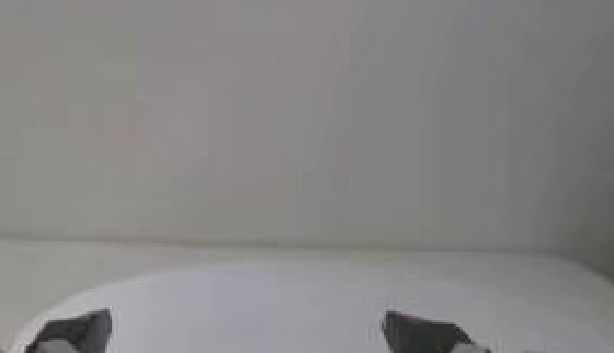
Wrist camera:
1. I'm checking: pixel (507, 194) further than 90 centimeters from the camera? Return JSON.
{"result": false}
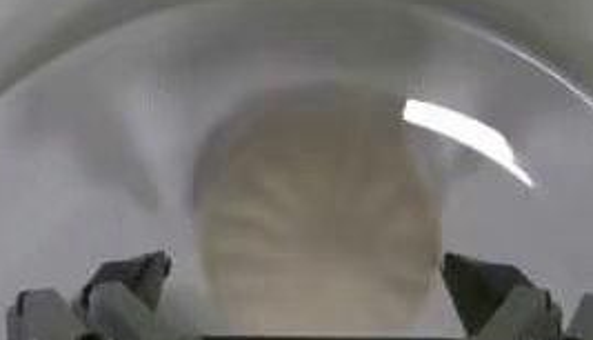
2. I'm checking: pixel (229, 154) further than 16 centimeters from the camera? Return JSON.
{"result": true}
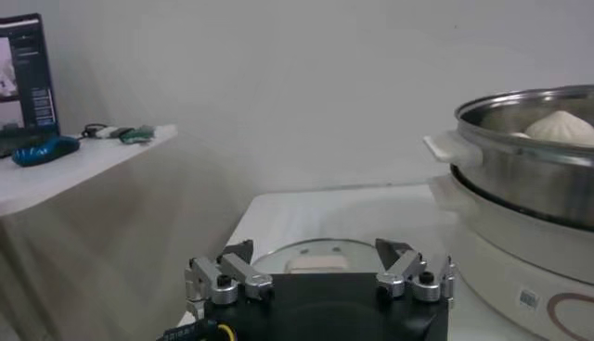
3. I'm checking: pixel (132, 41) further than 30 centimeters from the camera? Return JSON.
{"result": true}
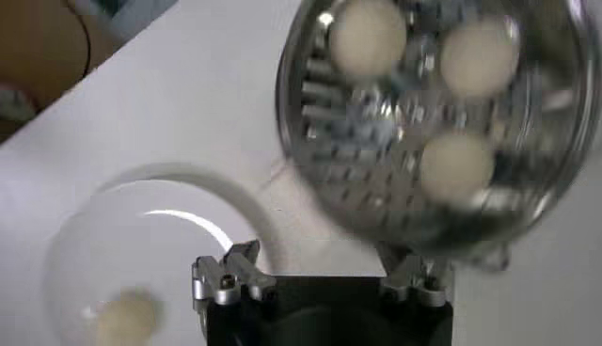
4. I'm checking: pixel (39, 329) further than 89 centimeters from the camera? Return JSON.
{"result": false}
